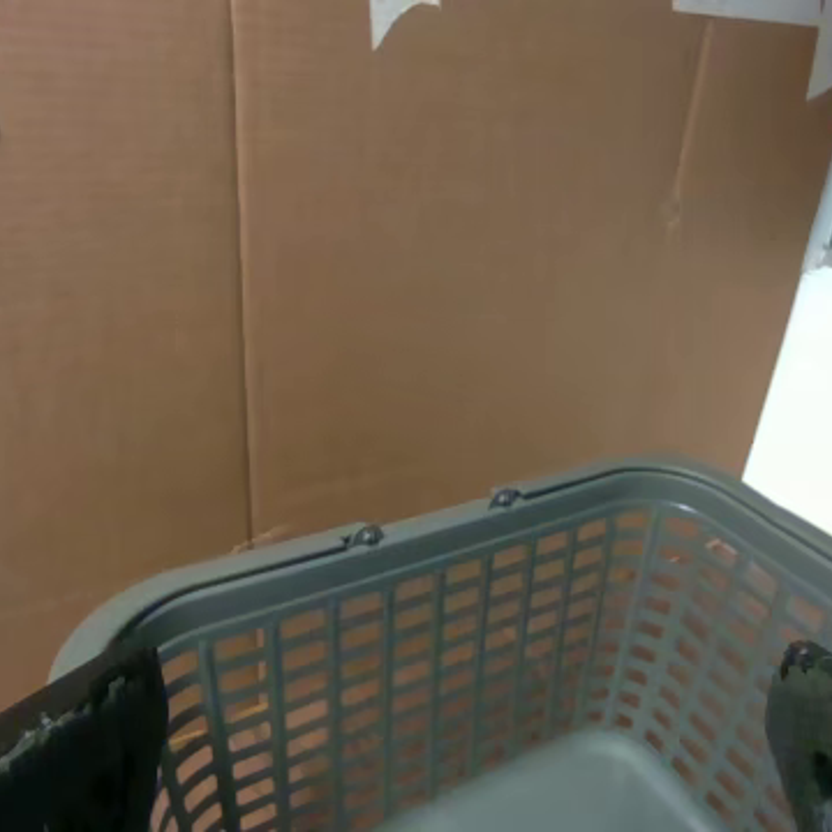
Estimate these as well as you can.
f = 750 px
To reach the cardboard box at (315, 280), the hand has to go left.
In this image, the depth of the cardboard box at (315, 280) is roughly 48 centimetres.
